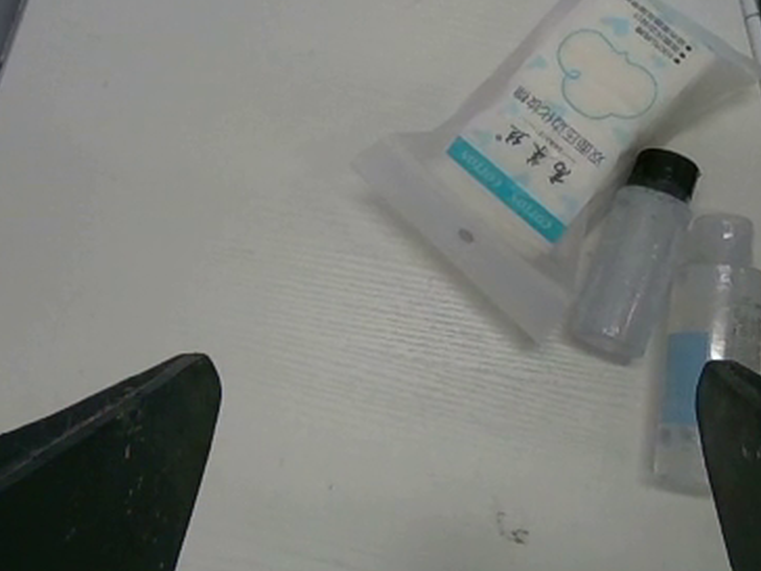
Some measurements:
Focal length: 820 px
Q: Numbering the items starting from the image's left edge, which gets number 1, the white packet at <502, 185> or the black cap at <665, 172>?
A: the white packet
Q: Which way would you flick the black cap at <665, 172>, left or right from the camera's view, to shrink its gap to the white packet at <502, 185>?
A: left
